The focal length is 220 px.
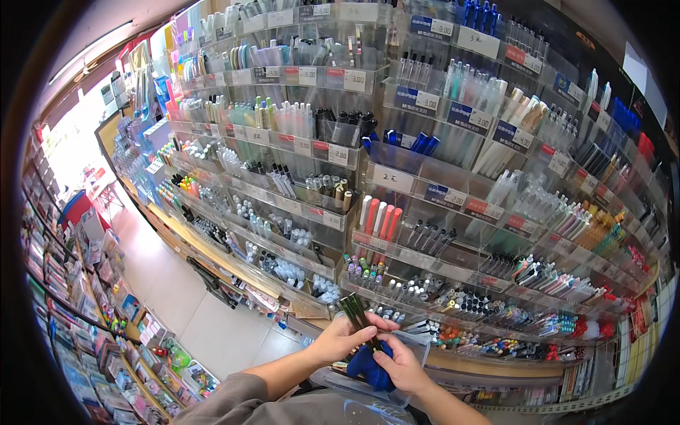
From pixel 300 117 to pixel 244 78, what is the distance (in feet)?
0.534

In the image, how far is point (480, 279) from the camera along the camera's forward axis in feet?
0.958

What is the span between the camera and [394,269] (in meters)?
0.394

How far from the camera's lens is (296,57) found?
0.254m

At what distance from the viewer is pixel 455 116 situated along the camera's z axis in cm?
22.7

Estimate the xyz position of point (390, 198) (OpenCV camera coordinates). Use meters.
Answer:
(0.056, -0.023, 0.326)

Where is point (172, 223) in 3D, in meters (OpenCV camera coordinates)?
(-0.798, 0.045, 0.715)

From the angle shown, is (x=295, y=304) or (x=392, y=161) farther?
(x=295, y=304)

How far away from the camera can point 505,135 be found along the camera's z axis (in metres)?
0.211

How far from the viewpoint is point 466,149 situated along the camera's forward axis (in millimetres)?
262

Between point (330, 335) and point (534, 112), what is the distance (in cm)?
40.3

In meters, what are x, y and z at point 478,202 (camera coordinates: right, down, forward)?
(0.164, -0.014, 0.253)

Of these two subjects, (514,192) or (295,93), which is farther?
(295,93)

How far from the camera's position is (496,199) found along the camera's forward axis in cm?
24.1

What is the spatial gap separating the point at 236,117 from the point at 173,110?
0.988 feet

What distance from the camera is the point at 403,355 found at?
0.273 meters

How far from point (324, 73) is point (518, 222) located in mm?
339

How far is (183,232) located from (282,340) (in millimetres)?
1013

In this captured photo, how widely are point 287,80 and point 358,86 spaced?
4.56 inches

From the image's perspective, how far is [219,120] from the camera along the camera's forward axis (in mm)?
346
